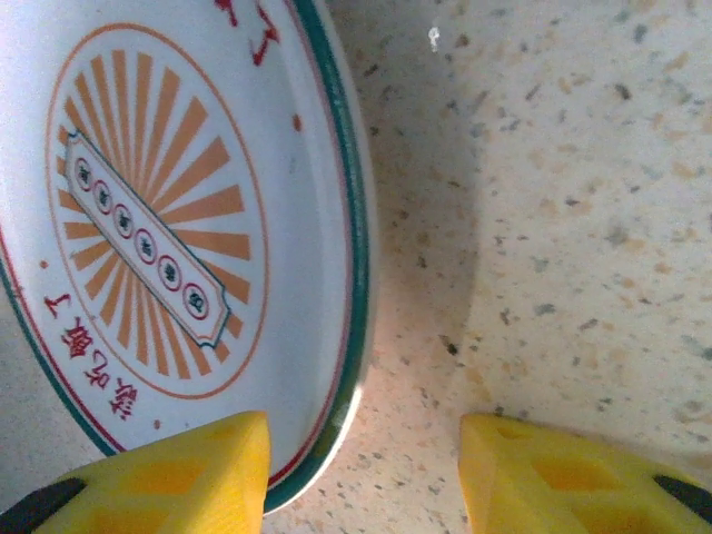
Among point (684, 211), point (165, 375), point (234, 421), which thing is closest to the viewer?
point (684, 211)

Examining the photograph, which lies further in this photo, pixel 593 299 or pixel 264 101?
pixel 264 101

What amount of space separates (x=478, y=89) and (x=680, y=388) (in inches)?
2.26

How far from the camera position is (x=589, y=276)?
2.77 inches

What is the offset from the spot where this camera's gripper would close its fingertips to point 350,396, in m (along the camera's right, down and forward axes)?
(-0.003, -0.008, 0.000)

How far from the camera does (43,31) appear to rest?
133mm

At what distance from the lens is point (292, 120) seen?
0.285 feet

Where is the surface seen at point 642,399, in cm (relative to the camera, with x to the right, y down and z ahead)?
(4.6, 2.1, 7.0)

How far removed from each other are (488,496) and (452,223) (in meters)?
0.05

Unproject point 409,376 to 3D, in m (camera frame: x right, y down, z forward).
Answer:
(0.011, 0.023, 0.095)

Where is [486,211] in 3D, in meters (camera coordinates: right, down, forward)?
(0.023, -0.011, 0.077)

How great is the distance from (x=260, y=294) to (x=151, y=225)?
49mm

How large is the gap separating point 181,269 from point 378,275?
0.07m

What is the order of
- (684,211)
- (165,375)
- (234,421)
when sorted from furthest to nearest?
1. (165,375)
2. (234,421)
3. (684,211)

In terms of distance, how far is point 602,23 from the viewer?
61mm

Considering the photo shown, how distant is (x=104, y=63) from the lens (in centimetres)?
12.4

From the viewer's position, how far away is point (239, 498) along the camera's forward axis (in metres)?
0.07

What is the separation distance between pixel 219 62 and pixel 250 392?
0.271 ft

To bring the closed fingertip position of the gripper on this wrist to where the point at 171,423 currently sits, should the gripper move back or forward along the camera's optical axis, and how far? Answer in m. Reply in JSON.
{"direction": "forward", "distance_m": 0.052}

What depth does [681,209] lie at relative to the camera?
61 millimetres

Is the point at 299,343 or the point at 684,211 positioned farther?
the point at 299,343

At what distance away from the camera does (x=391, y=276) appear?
0.09m

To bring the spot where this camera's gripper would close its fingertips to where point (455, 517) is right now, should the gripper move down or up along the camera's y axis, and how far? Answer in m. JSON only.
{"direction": "down", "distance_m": 0.021}

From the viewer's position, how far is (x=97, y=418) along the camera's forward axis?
0.537 feet

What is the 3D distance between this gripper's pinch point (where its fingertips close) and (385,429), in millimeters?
12
